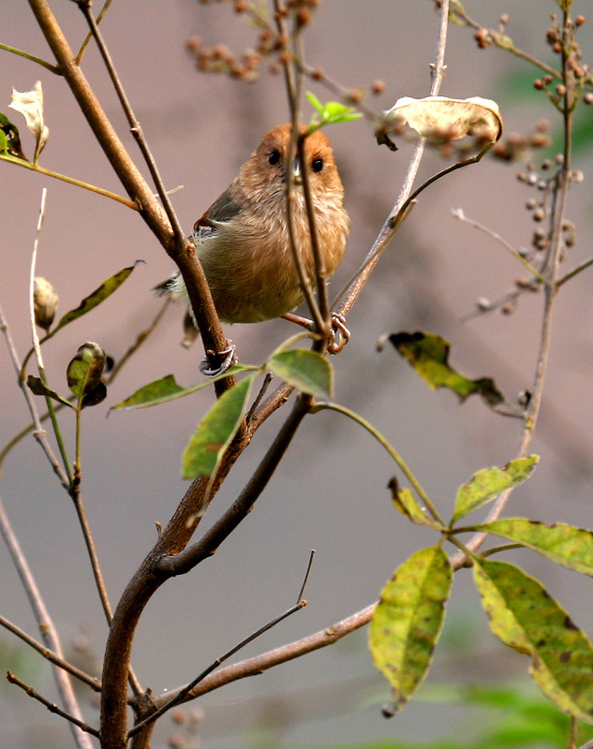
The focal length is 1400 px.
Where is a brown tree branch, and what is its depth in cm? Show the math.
Pixel: (279, 655)
Opposite edges: (157, 704), (371, 616)
Span in the image = √((371 − 157)² + (704 − 616)²) = 231 px
Real span ≈ 8.7 cm
Distance from the camera = focal length × real span / span in the image = 1400 × 8.7 / 231 = 52.7 cm
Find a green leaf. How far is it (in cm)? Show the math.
Pixel: (410, 621)
Opposite edges: (393, 711), (429, 548)
Span in the image = √((429 − 393)² + (711 − 548)²) = 167 px
Real span ≈ 4.6 cm
Distance from the camera = focal length × real span / span in the image = 1400 × 4.6 / 167 = 38.6 cm
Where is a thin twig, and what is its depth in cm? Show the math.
Pixel: (37, 347)
Opposite edges: (43, 190), (68, 482)
Span in the image = √((68 − 43)² + (482 − 190)²) = 293 px
Real span ≈ 10.7 cm
Distance from the camera = focal length × real span / span in the image = 1400 × 10.7 / 293 = 51.1 cm
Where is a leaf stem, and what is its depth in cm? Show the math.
Pixel: (388, 448)
Opposite edges: (330, 403), (444, 523)
Span in the image = √((444 − 330)² + (523 − 403)²) = 166 px
Real span ≈ 4.9 cm
Distance from the camera = focal length × real span / span in the image = 1400 × 4.9 / 166 = 41.3 cm
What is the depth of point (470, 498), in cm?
40.9
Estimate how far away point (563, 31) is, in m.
0.61
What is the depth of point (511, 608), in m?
0.39
